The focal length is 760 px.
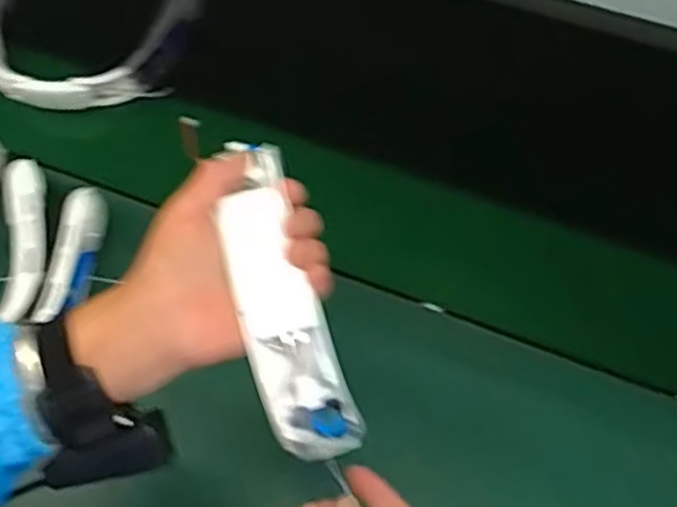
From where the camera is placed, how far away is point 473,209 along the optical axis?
79.3cm

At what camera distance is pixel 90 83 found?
32.13 inches

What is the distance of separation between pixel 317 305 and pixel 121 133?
56.1cm

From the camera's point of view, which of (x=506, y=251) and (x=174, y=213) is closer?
(x=174, y=213)

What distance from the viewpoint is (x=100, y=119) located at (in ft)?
2.906

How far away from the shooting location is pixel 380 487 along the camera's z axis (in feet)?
1.602

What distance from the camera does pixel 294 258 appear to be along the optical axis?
0.420 metres

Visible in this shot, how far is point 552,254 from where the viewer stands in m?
0.765

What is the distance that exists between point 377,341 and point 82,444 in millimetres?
331

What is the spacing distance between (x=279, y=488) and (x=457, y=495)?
0.493 feet

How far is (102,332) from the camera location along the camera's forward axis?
0.398 metres

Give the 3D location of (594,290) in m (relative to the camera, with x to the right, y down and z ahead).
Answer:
(0.248, 0.036, 0.754)

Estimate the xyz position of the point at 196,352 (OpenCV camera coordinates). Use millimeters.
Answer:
(-76, 53, 405)

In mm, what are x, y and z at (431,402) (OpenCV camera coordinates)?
(83, 132, 682)

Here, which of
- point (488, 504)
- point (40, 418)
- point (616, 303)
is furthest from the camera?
point (616, 303)

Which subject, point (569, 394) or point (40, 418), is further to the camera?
point (569, 394)

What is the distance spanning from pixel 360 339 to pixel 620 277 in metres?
0.261

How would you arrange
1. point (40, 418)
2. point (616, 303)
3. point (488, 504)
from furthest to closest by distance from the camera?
point (616, 303) → point (488, 504) → point (40, 418)

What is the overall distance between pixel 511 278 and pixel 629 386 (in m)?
0.151

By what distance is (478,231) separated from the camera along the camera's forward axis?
787mm

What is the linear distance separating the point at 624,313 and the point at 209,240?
1.582ft

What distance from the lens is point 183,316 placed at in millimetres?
399
